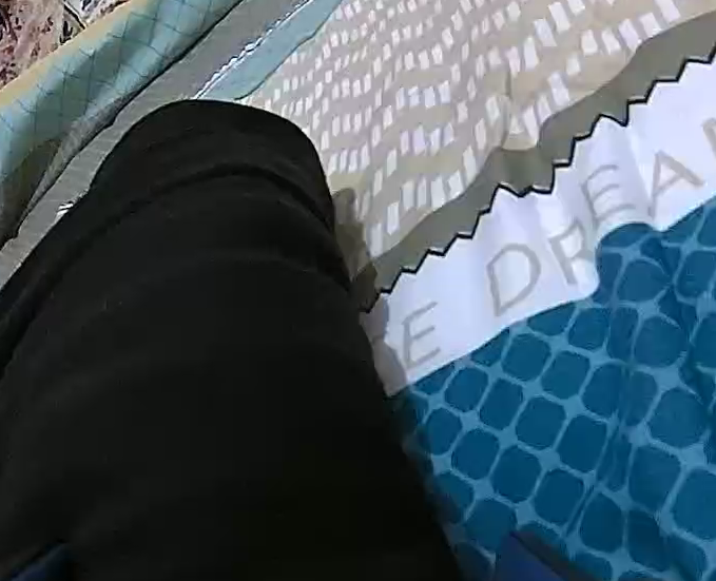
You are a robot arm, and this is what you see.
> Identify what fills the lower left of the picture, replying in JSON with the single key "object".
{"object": "black fabric, apparently a clothed leg"}
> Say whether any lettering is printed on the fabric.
Yes, there is.
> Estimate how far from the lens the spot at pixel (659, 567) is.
Judging by eye, the spot at pixel (659, 567) is 110 mm from the camera.
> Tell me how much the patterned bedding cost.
I can't tell the bedding's price from this photo.
